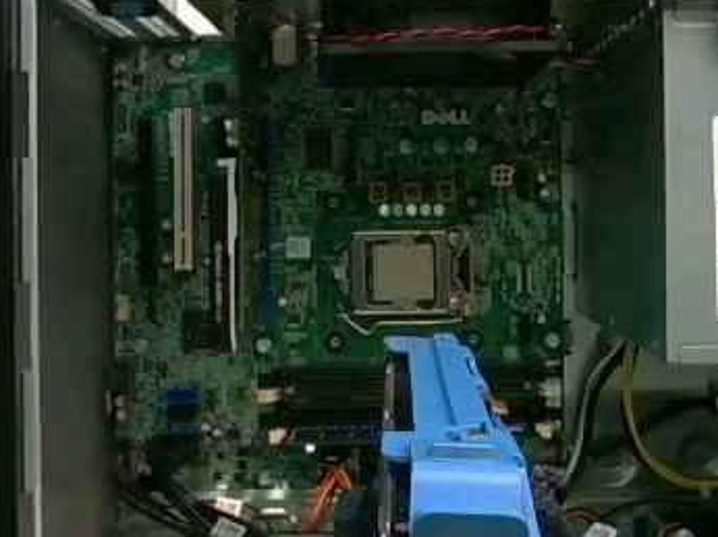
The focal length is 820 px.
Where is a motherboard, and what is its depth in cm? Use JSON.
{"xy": [306, 220], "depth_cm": 44.5}
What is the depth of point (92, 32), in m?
0.408
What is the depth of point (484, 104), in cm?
44.9
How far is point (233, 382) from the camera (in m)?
0.442
